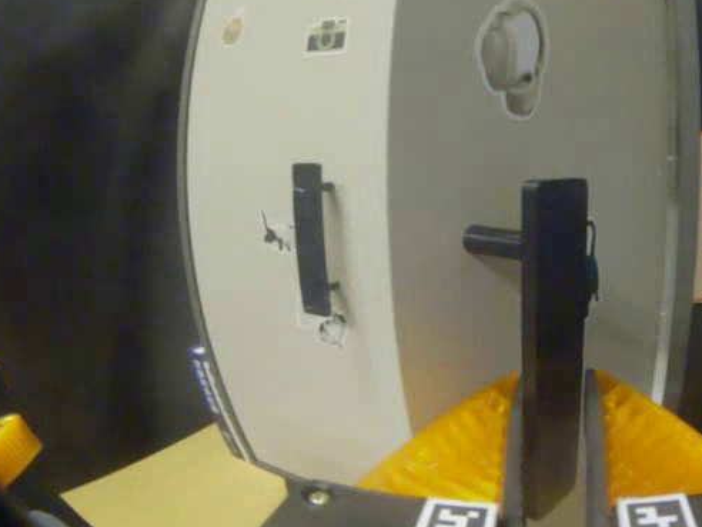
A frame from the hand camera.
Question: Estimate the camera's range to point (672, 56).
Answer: About 17.8 cm

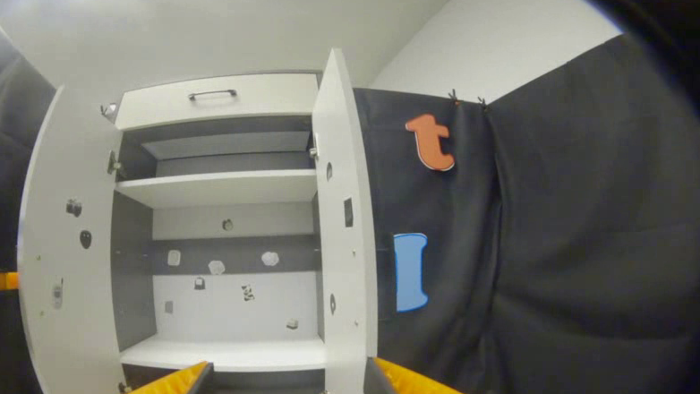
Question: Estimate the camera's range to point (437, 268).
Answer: About 97.1 cm

